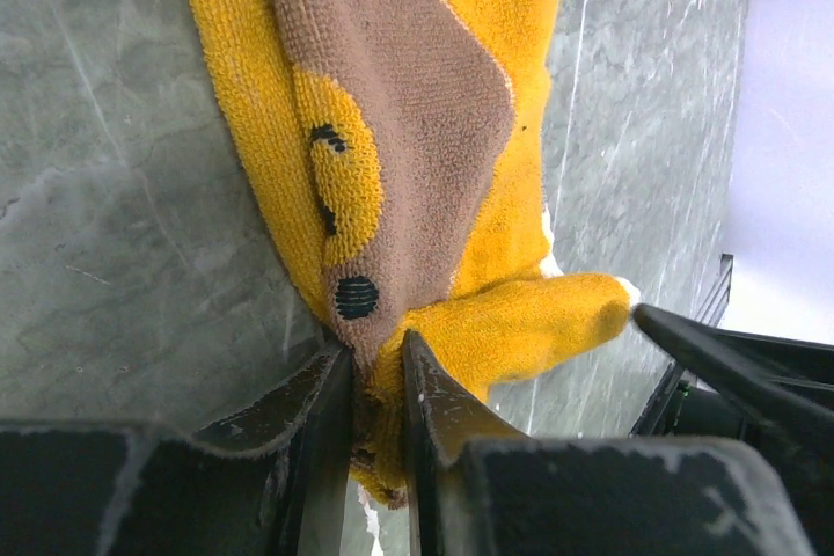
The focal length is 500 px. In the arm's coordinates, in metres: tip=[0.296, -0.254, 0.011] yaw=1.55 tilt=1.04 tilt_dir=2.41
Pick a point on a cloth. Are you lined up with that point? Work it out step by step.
Cloth: pixel (421, 161)
Spot straight below the gripper: (356, 333)
Offset right in the image ≈ 0.002 m
Offset up in the image ≈ 0.051 m
Image right, in the arm's axes = (cos(yaw), sin(yaw)) = (cos(1.55), sin(1.55)) = (0.021, 1.000)
Image up, in the arm's axes = (-sin(yaw), cos(yaw)) = (-1.000, 0.021)
Move = offset right · image right + offset up · image up = 0.002 · (0.021, 1.000) + 0.051 · (-1.000, 0.021) = (-0.051, 0.003) m
New position = tip + move = (0.296, -0.254) + (-0.051, 0.003) = (0.245, -0.251) m
Distance to move = √((-0.051)² + 0.003²) = 0.051 m
Lined up (within 0.02 m)? 0.051 ≥ 0.02, so no
